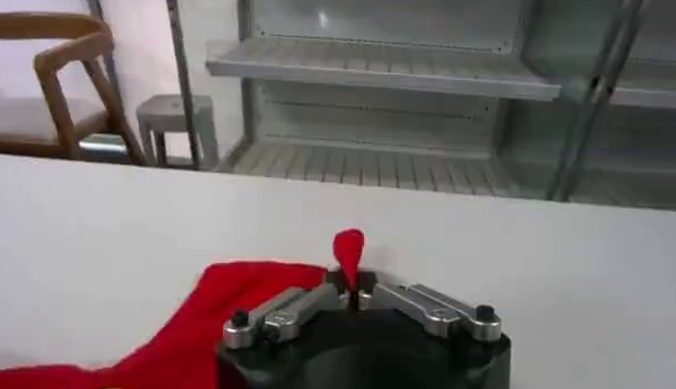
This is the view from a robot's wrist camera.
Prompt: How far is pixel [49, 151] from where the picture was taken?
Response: It's about 1.131 m away.

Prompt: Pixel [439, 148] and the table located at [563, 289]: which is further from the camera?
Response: Pixel [439, 148] sits farther back.

